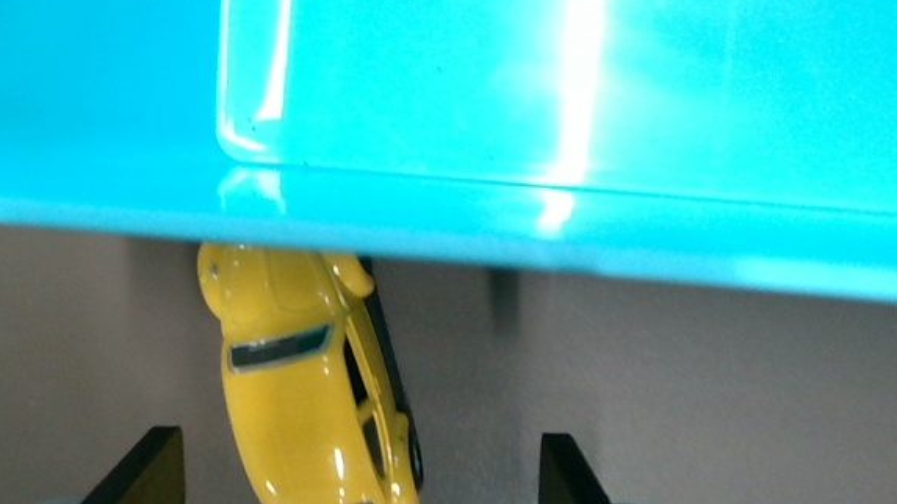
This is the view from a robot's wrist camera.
The yellow beetle car, left or right of the fingertips, and how much? Answer: Left 11 millimetres.
To aim the TCP right at the yellow beetle car, is that up or down in the image? Answer: Up.
